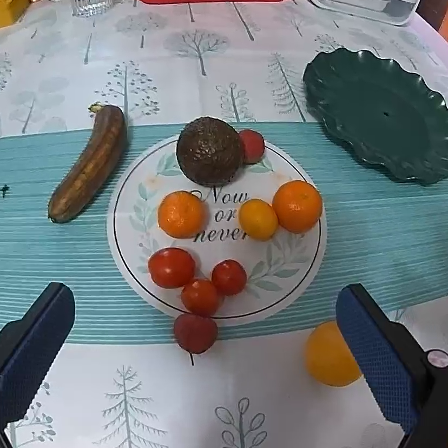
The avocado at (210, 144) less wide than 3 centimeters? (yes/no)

No.

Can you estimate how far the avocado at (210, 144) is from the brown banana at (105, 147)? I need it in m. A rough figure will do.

0.10

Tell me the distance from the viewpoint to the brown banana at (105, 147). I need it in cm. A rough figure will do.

30

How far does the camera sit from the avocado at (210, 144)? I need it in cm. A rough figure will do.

28

